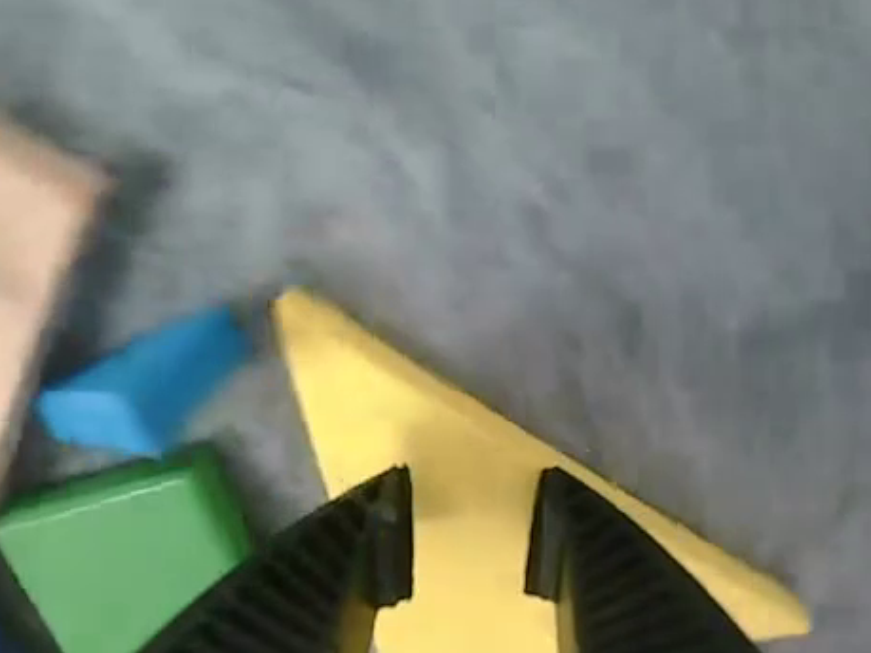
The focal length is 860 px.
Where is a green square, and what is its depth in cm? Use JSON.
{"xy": [126, 551], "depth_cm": 13.0}
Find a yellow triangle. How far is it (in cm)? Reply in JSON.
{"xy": [484, 532], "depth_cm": 13.7}
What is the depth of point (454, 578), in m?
0.142
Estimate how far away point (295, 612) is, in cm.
9.6
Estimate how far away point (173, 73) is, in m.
0.109
